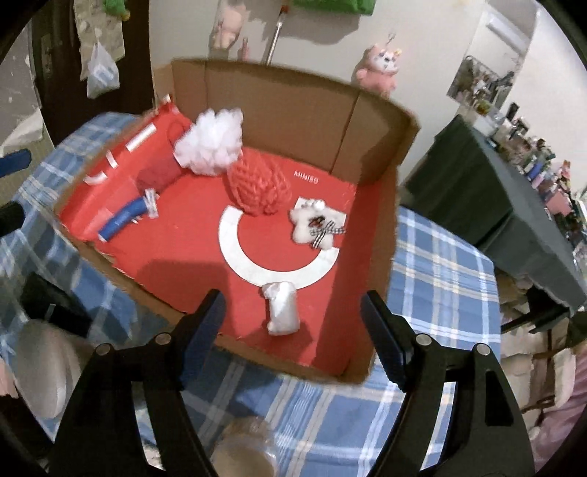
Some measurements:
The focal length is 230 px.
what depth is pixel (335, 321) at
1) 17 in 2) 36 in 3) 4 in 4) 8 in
4)

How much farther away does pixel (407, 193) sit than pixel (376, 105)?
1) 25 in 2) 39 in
2)

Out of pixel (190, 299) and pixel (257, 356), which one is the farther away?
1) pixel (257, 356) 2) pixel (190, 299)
2)

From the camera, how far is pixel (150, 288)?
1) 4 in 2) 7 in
2)

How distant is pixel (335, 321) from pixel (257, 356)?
3 in.

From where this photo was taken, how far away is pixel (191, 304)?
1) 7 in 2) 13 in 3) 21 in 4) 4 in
1)

